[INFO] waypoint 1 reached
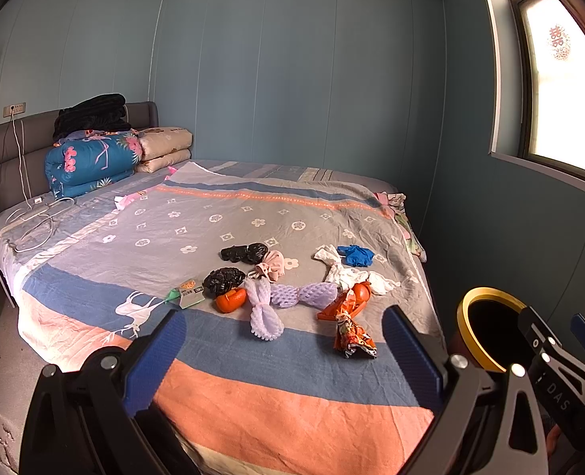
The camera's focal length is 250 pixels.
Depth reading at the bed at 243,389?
291 mm
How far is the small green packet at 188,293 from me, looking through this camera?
424 mm
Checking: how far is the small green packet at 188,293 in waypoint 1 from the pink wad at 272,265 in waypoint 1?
211 mm
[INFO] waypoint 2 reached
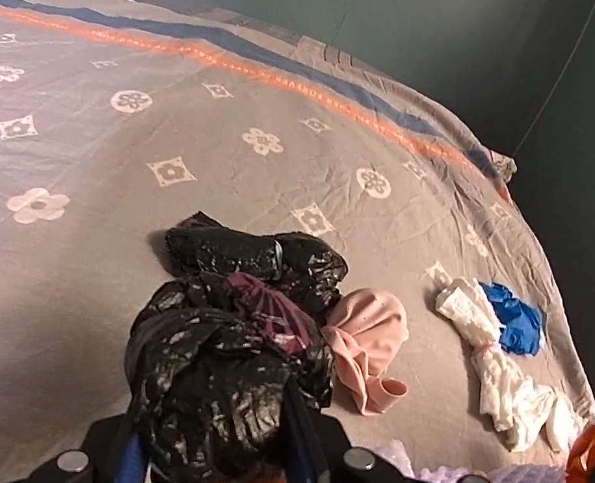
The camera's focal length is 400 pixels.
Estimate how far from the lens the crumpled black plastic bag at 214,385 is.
89 mm
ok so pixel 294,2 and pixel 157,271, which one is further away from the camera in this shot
Pixel 294,2
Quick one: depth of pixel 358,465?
74 mm
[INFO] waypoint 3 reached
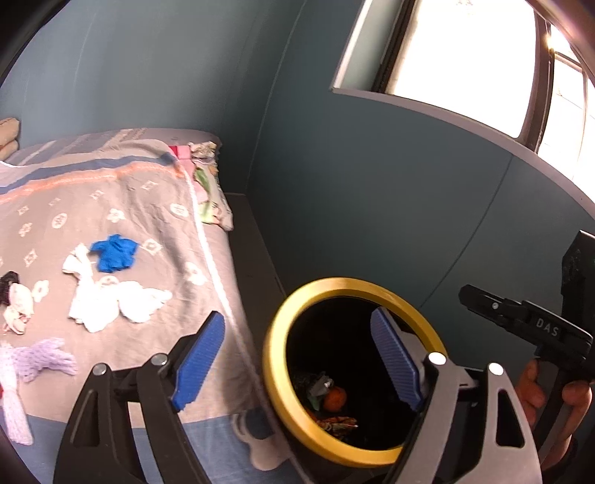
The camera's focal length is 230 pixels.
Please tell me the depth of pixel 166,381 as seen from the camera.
65 mm
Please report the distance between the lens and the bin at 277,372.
199 mm
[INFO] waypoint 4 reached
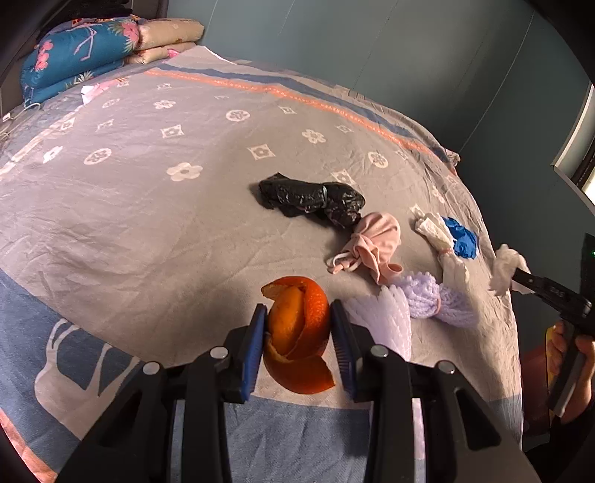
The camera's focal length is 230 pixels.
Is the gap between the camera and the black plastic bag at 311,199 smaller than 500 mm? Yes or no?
Yes
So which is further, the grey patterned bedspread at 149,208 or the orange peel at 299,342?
The grey patterned bedspread
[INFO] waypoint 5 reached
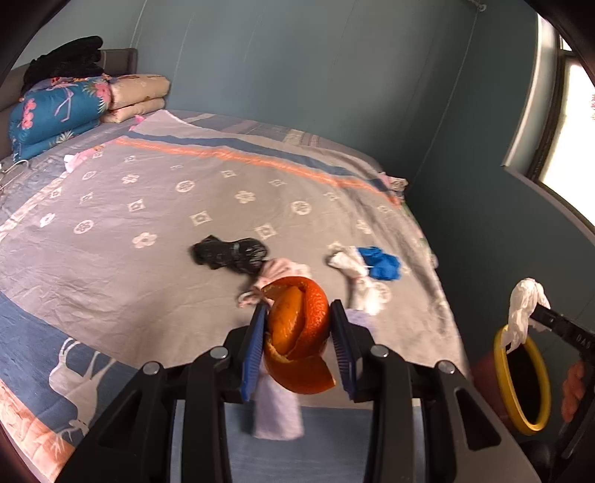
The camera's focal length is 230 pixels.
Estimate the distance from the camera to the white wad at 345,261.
419 mm
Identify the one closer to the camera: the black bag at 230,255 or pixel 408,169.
The black bag at 230,255
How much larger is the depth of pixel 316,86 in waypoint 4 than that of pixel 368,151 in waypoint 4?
173 mm
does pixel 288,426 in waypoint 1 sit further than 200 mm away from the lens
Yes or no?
Yes
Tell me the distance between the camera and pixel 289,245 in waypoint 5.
440 mm
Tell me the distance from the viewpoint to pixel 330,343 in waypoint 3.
381 mm
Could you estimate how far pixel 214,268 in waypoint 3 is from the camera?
386 mm
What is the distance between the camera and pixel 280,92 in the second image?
565 mm
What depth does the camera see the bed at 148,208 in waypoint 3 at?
412 mm
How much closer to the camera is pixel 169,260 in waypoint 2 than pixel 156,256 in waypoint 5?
62 mm
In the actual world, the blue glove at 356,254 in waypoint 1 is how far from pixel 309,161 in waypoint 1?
1419 mm
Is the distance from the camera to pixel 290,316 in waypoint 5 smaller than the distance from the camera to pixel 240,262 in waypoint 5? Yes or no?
Yes
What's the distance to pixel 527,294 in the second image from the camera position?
467 mm
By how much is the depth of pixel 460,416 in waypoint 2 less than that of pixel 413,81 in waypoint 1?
1107 mm
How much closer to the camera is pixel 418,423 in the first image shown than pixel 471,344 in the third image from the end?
75 mm
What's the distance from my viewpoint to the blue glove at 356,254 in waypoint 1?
627 mm
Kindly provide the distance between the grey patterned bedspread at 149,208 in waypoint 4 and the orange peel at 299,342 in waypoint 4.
210 mm
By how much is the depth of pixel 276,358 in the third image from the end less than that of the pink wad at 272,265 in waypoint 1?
357 mm
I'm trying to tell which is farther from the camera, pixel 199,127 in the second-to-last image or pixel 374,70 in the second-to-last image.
Pixel 374,70 in the second-to-last image
